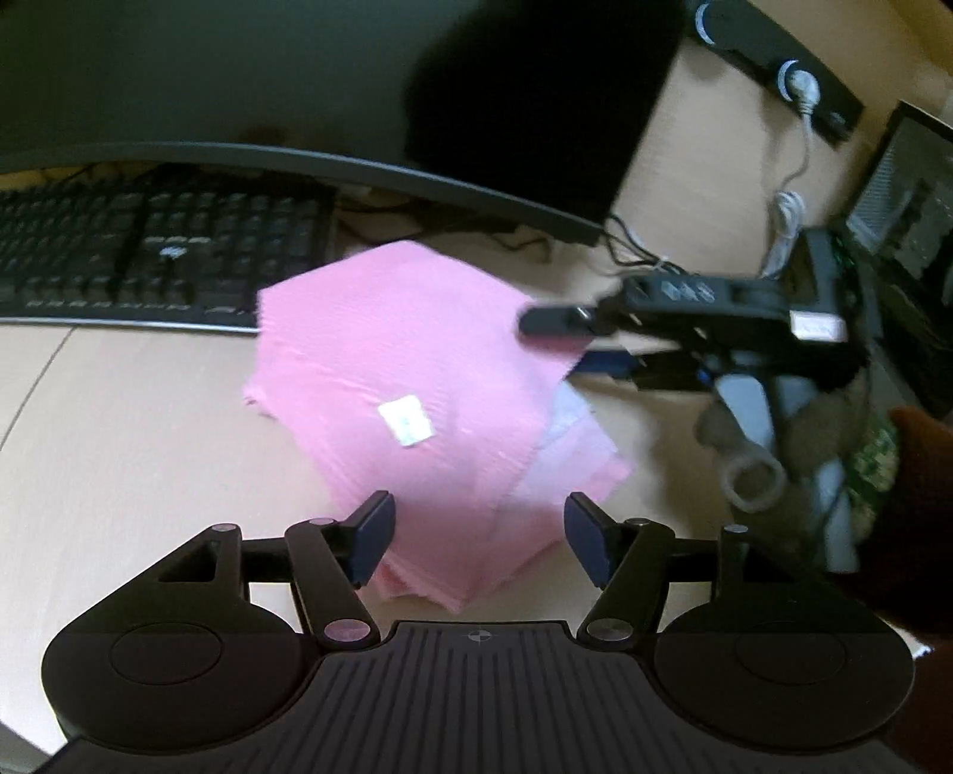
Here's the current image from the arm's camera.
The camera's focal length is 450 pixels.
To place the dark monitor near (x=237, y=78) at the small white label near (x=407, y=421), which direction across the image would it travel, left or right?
right
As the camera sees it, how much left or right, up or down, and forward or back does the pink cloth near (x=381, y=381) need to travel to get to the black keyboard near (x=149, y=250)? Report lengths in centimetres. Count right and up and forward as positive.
(-18.0, 9.1, 4.1)
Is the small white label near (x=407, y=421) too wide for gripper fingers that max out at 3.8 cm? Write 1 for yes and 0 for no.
0
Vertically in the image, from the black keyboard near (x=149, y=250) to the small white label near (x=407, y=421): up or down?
down
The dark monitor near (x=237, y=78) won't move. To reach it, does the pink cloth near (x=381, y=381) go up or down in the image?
up
